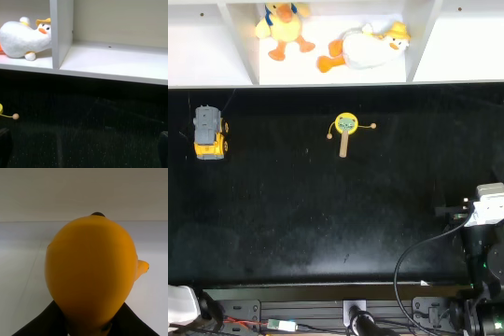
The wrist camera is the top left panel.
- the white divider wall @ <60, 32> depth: 30.5 cm
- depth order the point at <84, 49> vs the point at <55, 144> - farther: the point at <84, 49>
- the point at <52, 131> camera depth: 29.0 cm
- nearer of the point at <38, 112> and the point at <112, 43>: the point at <38, 112>
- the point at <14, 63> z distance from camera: 32.3 cm
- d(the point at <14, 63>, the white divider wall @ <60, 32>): 11.8 cm
